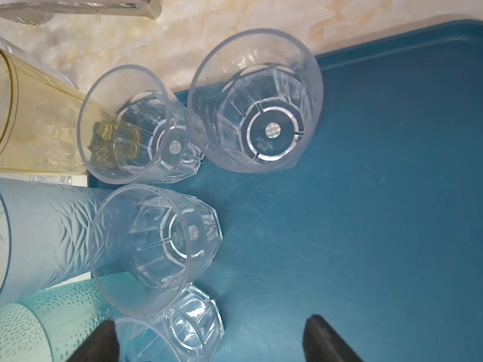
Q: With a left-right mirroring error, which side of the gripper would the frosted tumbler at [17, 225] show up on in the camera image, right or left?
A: right
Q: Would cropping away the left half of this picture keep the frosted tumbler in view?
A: no
